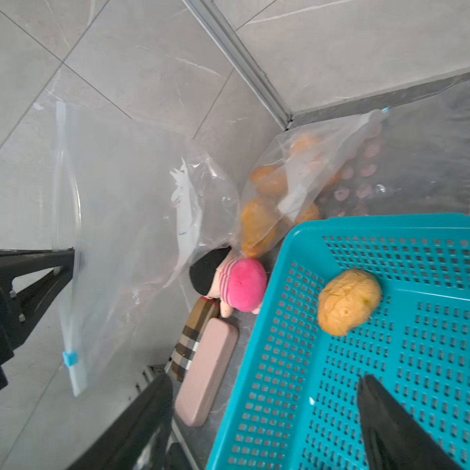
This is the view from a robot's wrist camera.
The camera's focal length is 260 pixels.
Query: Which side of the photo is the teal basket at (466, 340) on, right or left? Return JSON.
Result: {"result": "right"}
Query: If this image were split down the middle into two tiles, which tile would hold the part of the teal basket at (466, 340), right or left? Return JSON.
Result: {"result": "right"}
